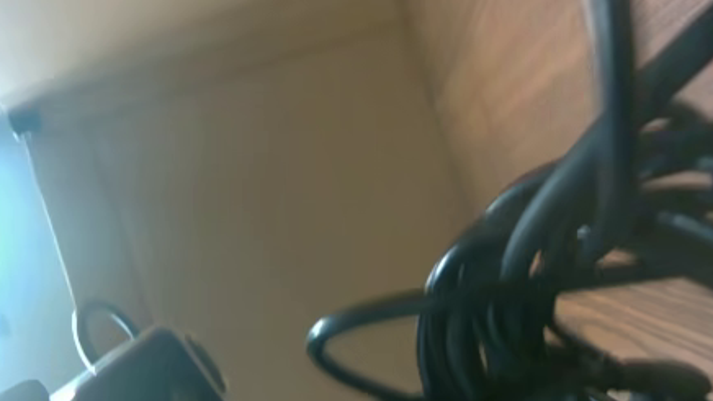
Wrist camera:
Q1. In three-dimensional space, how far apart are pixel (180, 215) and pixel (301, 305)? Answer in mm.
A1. Close to 271 millimeters.

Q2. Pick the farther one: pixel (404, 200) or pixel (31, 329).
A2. Pixel (31, 329), it's more distant.

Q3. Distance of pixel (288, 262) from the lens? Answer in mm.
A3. Depth: 920 millimeters.

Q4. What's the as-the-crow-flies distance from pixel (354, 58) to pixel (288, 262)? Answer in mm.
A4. 373 millimeters or so.

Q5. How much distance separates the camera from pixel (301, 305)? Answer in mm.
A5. Roughly 916 millimeters from the viewpoint.

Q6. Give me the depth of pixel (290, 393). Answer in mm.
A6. Pixel (290, 393) sits about 911 millimeters away.

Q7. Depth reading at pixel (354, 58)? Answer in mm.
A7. That's 928 millimeters.

